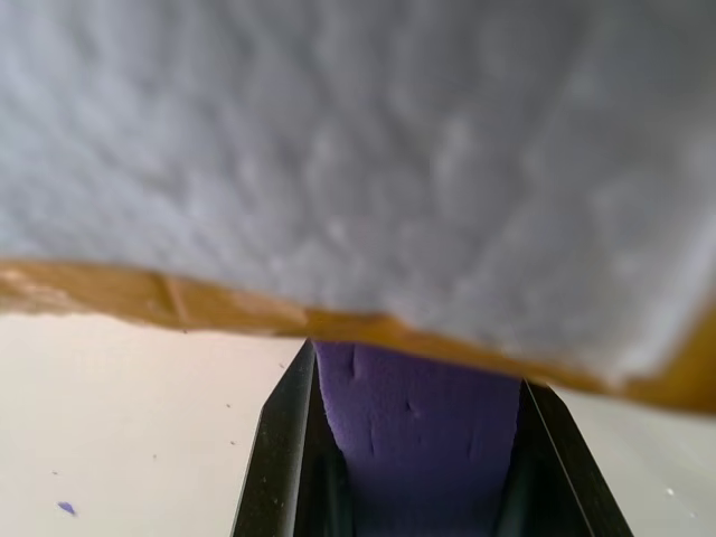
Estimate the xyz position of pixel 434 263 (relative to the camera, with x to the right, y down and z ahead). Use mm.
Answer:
(9, -1, 52)

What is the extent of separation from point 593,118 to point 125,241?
58 millimetres

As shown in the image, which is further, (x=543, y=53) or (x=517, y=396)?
(x=517, y=396)

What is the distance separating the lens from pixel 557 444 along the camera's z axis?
6.4 centimetres

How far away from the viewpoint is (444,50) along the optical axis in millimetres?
42

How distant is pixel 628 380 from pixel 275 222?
0.056 m

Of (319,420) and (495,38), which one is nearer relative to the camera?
(495,38)

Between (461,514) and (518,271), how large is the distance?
40 millimetres

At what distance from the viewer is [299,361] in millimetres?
72

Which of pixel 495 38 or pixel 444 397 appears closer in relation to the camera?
pixel 495 38

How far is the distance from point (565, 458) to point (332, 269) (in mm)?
43

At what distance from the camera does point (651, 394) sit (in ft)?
0.249

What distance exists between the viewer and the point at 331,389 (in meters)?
0.063

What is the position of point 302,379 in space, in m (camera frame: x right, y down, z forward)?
(-0.009, 0.017, 0.068)

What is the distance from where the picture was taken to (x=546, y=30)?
40mm

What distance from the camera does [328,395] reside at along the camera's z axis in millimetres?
64

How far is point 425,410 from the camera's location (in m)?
0.062

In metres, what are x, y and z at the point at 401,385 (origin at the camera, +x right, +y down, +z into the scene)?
(0.006, 0.016, 0.061)

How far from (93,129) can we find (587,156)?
0.052m

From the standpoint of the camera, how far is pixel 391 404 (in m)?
0.062
